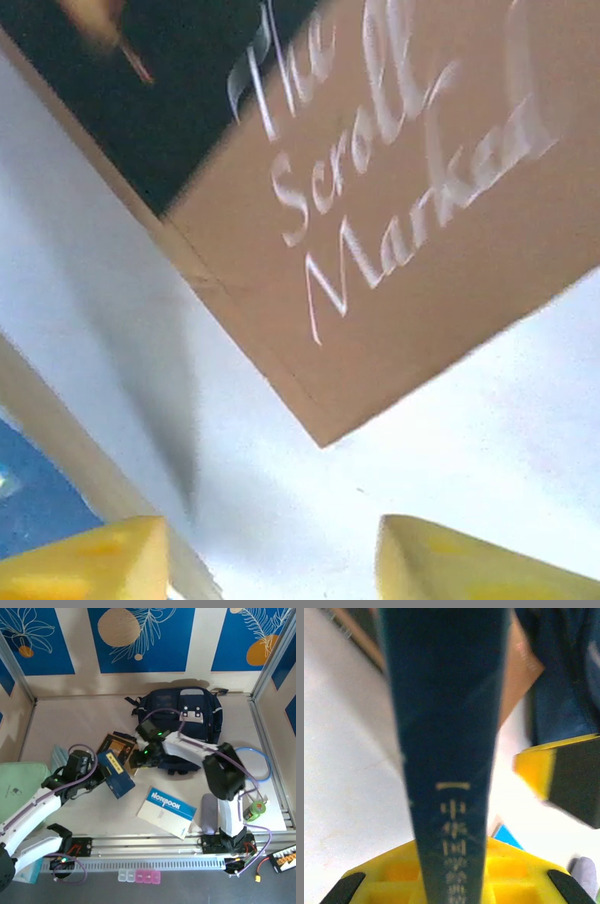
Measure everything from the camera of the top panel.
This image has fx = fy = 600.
jaw tip to the brown-covered book near 438,163 distance: 0.070 m
